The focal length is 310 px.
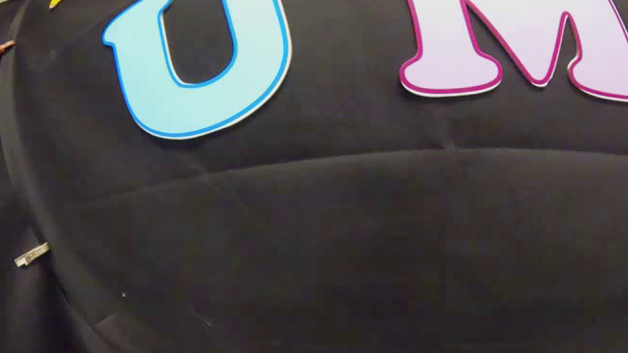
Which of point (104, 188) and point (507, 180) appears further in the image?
point (104, 188)

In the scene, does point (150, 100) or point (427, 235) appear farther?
point (150, 100)

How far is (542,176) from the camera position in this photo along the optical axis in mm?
303

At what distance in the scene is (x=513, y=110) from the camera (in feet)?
0.972

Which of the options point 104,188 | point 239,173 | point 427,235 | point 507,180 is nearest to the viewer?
point 507,180

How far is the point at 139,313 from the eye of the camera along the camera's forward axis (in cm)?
61.4

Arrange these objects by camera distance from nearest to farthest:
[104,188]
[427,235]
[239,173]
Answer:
[427,235]
[239,173]
[104,188]

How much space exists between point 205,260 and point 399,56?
446 mm

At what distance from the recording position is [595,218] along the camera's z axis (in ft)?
0.936

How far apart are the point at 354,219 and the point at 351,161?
0.086 m

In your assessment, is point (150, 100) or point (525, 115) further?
point (150, 100)

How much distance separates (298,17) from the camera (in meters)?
0.333

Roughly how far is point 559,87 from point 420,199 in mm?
242

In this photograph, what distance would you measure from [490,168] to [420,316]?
274 mm

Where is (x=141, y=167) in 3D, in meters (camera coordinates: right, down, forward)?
(-0.278, -0.031, 0.459)

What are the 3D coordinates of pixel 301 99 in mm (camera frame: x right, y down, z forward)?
(-16, -105, 364)

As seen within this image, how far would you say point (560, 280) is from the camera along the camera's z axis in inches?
12.76

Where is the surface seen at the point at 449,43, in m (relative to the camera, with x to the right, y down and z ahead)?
(0.141, -0.179, 0.296)

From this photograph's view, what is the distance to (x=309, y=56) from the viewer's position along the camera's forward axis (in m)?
0.346

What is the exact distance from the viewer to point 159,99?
1.358ft

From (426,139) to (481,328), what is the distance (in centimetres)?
35.0

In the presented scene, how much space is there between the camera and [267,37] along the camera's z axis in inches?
13.78

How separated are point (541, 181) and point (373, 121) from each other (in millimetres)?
217
